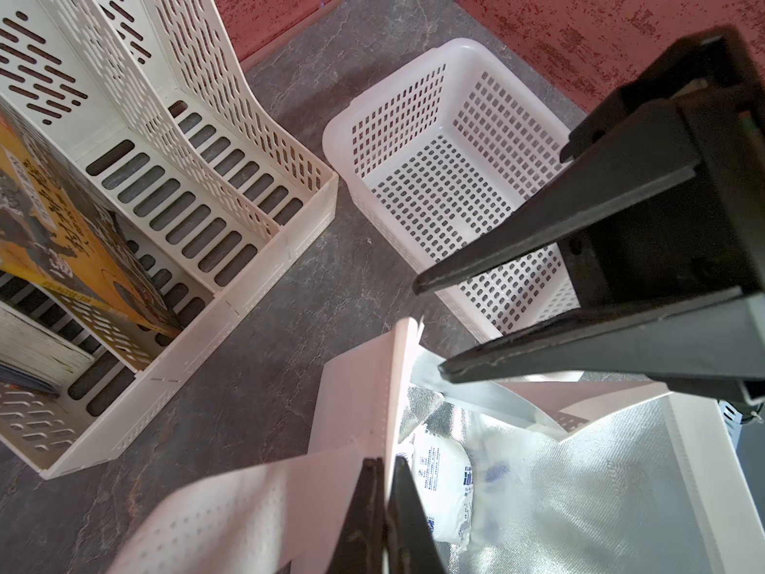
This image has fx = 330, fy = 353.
- how far is the hand from the book at column 32, row 223 at the finger tips
[1] 226 mm
[2] 126 mm
[3] 39 mm
[4] 70 mm
- 1
